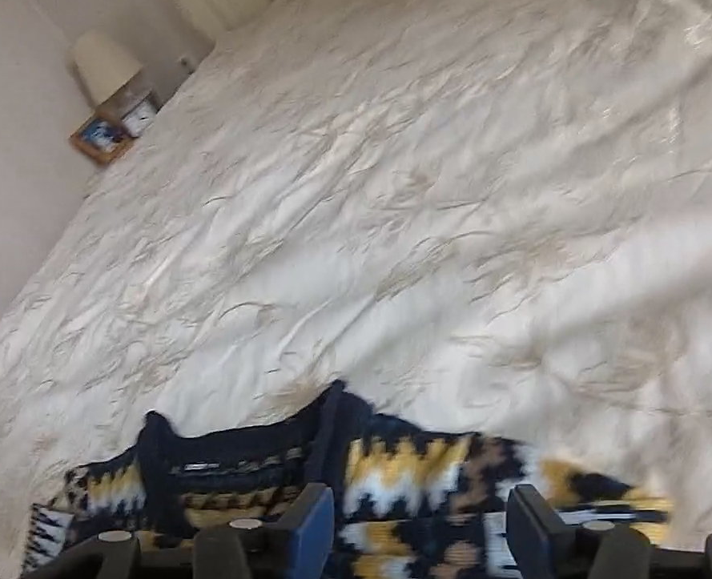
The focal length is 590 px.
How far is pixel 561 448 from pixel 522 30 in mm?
493

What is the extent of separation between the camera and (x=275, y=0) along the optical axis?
1.442 meters

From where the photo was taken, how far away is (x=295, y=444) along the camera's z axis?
11.94 inches

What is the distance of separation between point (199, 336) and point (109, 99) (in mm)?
1687

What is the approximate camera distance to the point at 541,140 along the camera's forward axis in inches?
15.12

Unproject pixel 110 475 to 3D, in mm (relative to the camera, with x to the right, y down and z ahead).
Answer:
(-181, 129, 391)

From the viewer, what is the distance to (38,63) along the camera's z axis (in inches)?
68.71

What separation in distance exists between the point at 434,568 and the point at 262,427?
15.6cm

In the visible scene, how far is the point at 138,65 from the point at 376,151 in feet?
5.235

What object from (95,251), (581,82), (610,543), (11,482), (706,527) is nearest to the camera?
(610,543)

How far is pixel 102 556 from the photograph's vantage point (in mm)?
80

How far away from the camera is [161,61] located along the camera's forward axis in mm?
1858

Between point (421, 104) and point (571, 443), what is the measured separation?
15.96 inches

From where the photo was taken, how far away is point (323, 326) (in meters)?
0.369

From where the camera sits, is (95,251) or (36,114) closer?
(95,251)

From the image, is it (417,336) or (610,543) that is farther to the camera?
(417,336)

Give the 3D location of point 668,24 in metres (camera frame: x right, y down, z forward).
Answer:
(0.256, -0.235, 0.421)

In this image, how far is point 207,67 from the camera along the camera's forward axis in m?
1.416

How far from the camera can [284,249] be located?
0.474 m

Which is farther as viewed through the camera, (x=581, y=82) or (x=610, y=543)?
(x=581, y=82)

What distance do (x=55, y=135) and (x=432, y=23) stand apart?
1.525 metres

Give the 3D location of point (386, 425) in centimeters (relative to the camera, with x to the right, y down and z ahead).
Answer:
(1.4, 6.4, 27.5)

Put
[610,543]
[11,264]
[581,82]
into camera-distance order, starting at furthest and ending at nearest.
[11,264] > [581,82] > [610,543]
